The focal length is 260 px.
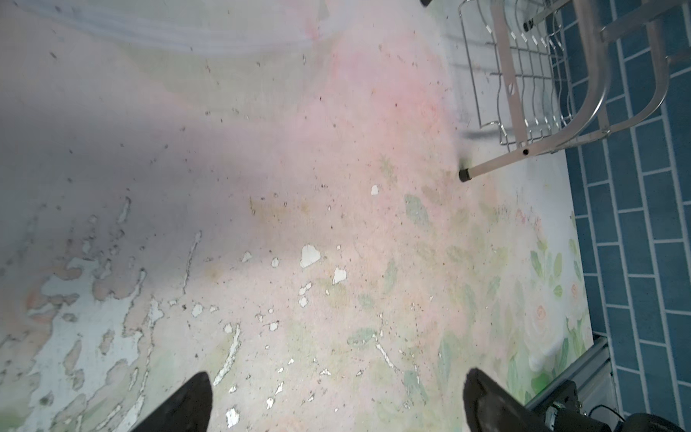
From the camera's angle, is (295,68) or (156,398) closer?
(156,398)

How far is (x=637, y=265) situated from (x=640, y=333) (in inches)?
5.06

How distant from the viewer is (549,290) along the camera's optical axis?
457 millimetres

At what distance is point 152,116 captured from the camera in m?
0.176

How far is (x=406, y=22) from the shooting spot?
13.11 inches

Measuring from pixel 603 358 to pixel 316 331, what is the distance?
68.5 centimetres

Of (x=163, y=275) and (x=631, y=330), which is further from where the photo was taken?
(x=631, y=330)

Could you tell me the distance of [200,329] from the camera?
0.570ft

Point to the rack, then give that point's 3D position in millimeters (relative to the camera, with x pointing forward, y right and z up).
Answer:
[535,80], at (521, 366, 243)

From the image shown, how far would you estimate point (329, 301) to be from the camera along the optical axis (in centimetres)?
22.9

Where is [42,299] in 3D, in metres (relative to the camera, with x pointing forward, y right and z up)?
(0.136, -0.169, -0.043)

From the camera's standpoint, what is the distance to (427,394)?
27.7 centimetres

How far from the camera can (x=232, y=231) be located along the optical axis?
7.61 inches

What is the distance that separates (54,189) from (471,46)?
50.0cm

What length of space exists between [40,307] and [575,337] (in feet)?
2.361

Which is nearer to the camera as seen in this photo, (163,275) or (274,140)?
(163,275)

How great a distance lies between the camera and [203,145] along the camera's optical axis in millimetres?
191

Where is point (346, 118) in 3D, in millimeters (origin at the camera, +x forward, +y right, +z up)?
(264, 0, 91)
